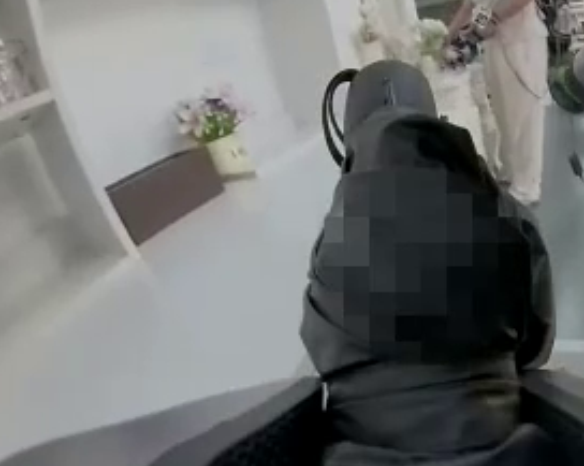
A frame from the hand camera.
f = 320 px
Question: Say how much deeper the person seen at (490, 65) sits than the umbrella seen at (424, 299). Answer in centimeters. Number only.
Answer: 123.1

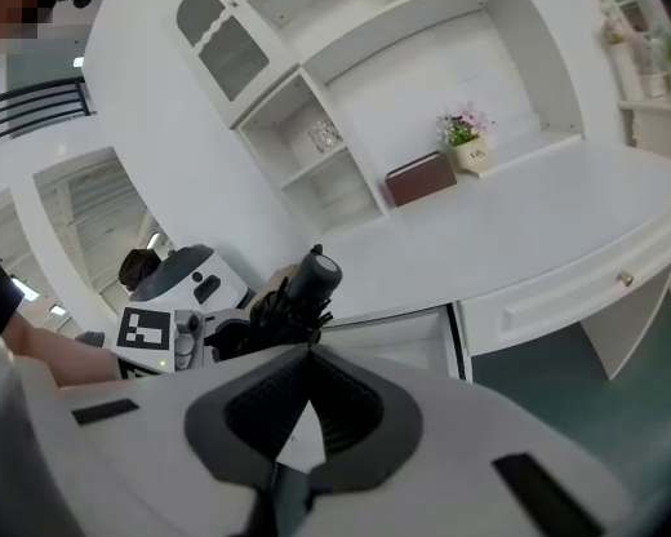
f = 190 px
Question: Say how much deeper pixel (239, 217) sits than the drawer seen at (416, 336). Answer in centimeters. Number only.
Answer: 55.0

